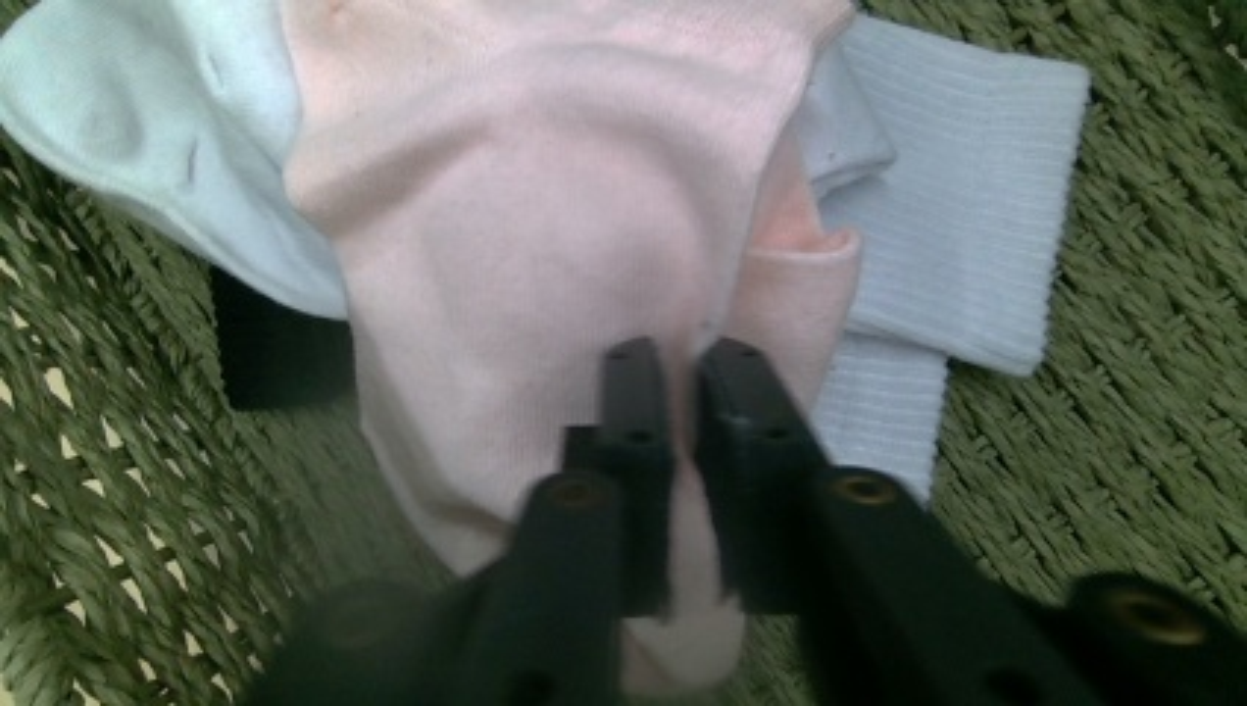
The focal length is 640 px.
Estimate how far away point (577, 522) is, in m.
0.065
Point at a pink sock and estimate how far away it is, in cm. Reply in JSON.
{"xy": [548, 180], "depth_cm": 9.2}
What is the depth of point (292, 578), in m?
0.150
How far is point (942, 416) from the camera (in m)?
0.149
